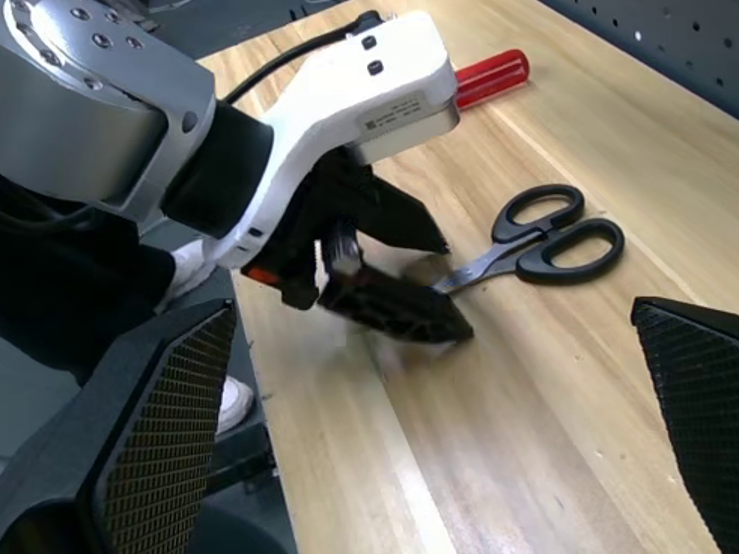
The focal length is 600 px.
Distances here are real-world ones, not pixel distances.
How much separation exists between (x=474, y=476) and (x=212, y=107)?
0.580 ft

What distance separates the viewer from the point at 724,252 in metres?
0.274

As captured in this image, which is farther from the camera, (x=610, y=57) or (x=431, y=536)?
(x=610, y=57)

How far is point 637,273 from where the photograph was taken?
0.280m

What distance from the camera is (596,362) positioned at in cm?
25.6

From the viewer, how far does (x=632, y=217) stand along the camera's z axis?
304 millimetres

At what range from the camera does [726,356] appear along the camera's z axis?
7.7cm

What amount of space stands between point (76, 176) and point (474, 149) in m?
0.248

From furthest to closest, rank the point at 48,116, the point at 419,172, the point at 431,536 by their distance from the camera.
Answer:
the point at 419,172 → the point at 431,536 → the point at 48,116

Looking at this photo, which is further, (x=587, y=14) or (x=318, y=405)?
(x=587, y=14)

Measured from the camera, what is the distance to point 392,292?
0.816ft

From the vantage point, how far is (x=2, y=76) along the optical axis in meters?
0.175

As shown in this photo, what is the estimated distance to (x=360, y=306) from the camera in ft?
0.812

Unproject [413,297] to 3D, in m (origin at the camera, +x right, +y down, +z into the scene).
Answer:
(0.019, 0.009, 0.255)

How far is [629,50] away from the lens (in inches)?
16.22

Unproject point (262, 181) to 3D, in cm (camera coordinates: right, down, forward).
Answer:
(-3.9, -3.6, 21.9)

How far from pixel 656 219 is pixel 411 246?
0.127 metres

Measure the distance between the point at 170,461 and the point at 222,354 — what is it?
2.4cm

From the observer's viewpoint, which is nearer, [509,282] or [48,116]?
[48,116]

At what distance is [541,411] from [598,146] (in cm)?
17.9

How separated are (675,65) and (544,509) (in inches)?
11.88

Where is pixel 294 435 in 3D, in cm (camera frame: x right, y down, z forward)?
(-3.4, 7.3, 27.5)

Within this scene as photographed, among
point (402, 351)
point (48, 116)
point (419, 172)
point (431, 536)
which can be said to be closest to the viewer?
point (48, 116)
